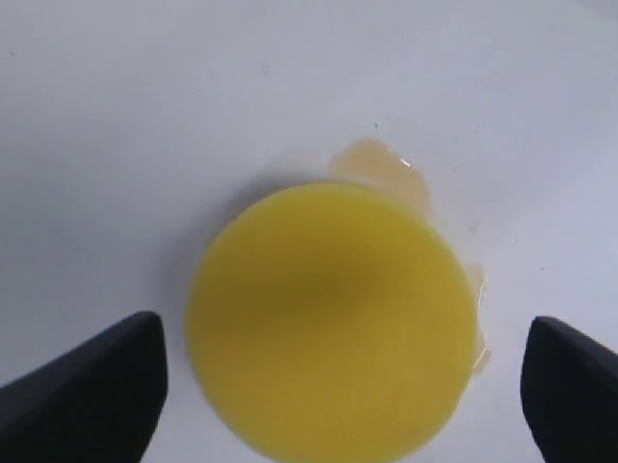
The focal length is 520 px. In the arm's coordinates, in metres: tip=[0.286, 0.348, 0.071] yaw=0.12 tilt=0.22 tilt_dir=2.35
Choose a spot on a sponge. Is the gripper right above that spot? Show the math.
Sponge: pixel (333, 322)
Going straight down, the gripper lands at: (362, 306)
Offset right in the picture ≈ -0.010 m
Offset up in the picture ≈ -0.006 m
Picture right, in the arm's axes = (cos(yaw), sin(yaw)) = (cos(0.12), sin(0.12)) = (0.993, 0.120)
Picture up, in the arm's axes = (-sin(yaw), cos(yaw)) = (-0.120, 0.993)
Move = offset right * picture right + offset up * picture up = -0.010 * (0.993, 0.120) + (-0.006) * (-0.120, 0.993) = (-0.009, -0.007) m
Goal = tip + move = (0.286, 0.348) + (-0.009, -0.007) = (0.277, 0.341) m
Length of the move = sqrt((-0.009)^2 + (-0.007)^2) = 0.011 m
Lined up (within 0.02 m)? 0.011 < 0.02, so yes
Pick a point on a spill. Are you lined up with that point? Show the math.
Spill: pixel (381, 171)
Going straight down, the gripper lands at: (362, 306)
Offset right in the picture ≈ 0.003 m
Offset up in the picture ≈ 0.043 m
Picture right, in the arm's axes = (cos(yaw), sin(yaw)) = (cos(0.12), sin(0.12)) = (0.993, 0.120)
Picture up, in the arm's axes = (-sin(yaw), cos(yaw)) = (-0.120, 0.993)
Move = offset right * picture right + offset up * picture up = 0.003 * (0.993, 0.120) + 0.043 * (-0.120, 0.993) = (-0.002, 0.043) m
Goal = tip + move = (0.286, 0.348) + (-0.002, 0.043) = (0.284, 0.391) m
Length of the move = sqrt((-0.002)^2 + 0.043^2) = 0.043 m
Lined up (within 0.02 m)? 0.043 >= 0.02, so no
